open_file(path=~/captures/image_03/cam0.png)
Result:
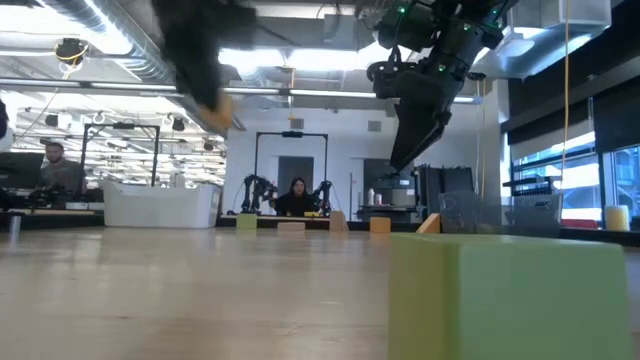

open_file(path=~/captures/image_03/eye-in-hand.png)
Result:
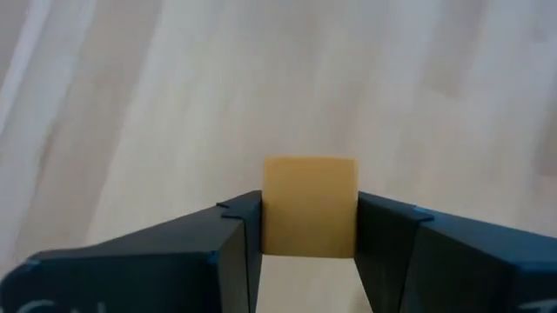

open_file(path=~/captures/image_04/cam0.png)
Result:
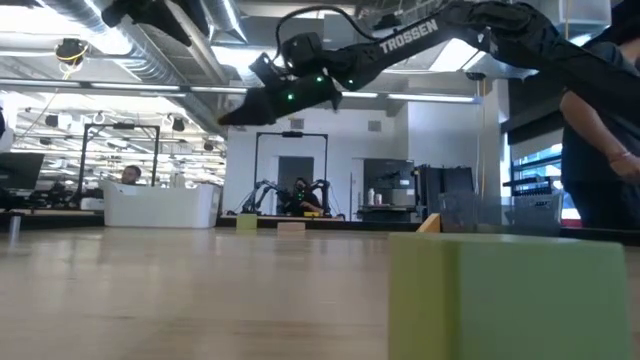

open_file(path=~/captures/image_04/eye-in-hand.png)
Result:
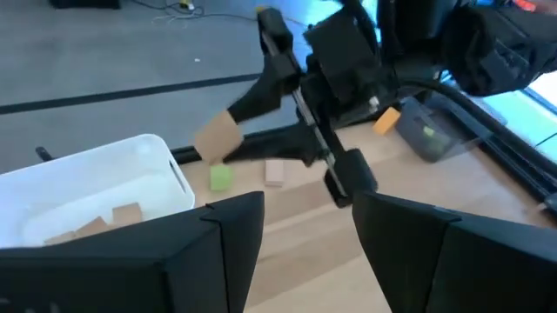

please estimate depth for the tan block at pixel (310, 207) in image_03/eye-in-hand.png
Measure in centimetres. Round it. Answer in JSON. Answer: {"result_cm": 9}
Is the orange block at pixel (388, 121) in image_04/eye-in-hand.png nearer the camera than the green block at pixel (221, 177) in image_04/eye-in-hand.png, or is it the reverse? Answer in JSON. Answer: {"result": "green block"}
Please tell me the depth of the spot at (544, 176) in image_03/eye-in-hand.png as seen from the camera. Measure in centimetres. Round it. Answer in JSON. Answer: {"result_cm": 28}
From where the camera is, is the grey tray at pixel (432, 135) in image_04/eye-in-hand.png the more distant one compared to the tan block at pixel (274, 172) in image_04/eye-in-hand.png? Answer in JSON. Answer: {"result": true}
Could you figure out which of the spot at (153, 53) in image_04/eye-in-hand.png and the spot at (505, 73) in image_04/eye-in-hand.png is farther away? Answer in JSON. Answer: {"result": "spot at (153, 53) in image_04/eye-in-hand.png"}
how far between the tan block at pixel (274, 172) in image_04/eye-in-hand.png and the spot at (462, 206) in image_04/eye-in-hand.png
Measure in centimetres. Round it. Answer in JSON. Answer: {"result_cm": 35}
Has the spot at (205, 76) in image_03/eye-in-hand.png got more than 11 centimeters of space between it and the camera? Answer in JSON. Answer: {"result": true}
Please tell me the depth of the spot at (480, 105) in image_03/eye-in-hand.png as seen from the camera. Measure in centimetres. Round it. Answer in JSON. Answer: {"result_cm": 27}
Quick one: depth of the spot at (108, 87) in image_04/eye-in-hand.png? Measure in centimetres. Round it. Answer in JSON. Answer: {"result_cm": 164}
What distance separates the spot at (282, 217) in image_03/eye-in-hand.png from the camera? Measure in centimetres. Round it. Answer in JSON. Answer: {"result_cm": 9}
